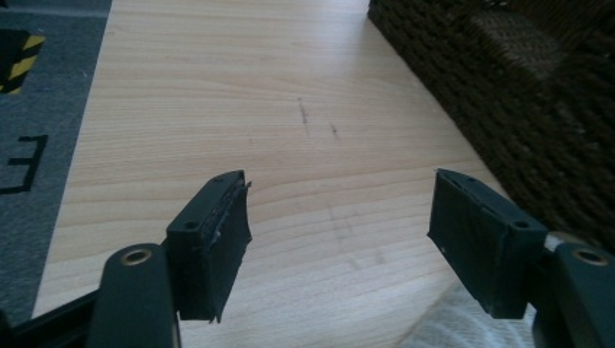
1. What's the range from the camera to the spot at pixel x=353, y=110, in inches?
10.1 in.
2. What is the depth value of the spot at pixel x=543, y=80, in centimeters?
19.7 cm.
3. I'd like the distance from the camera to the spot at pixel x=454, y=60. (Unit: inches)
10.2 in.
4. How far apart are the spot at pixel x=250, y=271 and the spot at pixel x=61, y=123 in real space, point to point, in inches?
41.7 in.
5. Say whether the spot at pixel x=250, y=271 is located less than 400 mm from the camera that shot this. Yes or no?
Yes.
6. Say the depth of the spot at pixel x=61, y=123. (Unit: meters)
0.929 m.
